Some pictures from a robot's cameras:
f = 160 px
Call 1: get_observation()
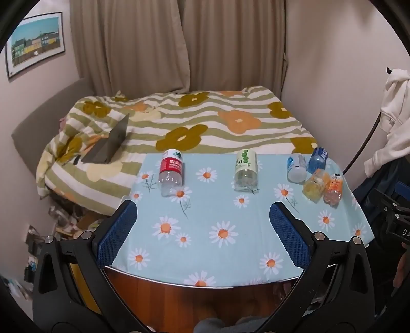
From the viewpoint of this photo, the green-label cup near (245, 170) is 38.3 cm away.
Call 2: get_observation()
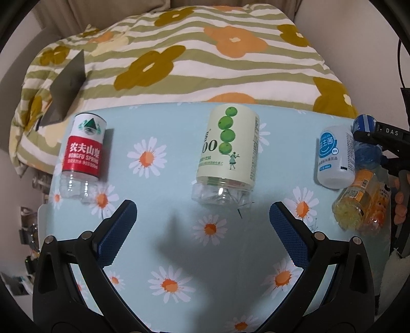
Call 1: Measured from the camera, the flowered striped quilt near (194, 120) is 100.4 cm away.
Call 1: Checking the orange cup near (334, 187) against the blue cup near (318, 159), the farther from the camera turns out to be the blue cup.
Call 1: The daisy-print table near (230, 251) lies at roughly 28.9 cm from the camera.
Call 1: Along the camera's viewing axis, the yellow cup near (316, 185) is 33.4 cm out.
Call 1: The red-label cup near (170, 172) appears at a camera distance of 39.2 cm.
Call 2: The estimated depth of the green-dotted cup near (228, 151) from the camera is 14.4 cm.
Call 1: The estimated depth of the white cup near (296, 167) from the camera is 38.6 cm.
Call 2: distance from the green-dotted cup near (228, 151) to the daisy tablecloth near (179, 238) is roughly 12.3 cm
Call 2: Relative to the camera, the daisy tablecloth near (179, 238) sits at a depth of 17.6 cm.
